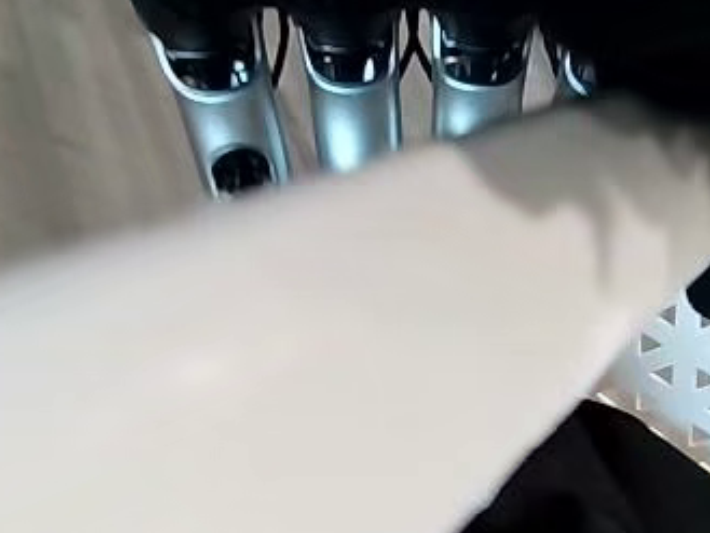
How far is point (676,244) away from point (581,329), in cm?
1.7 cm
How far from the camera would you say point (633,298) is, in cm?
7.5 cm
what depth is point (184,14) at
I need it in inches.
3.3 in
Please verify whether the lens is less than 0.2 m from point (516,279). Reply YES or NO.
YES
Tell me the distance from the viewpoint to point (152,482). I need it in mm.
52 mm
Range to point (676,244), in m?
0.077 m
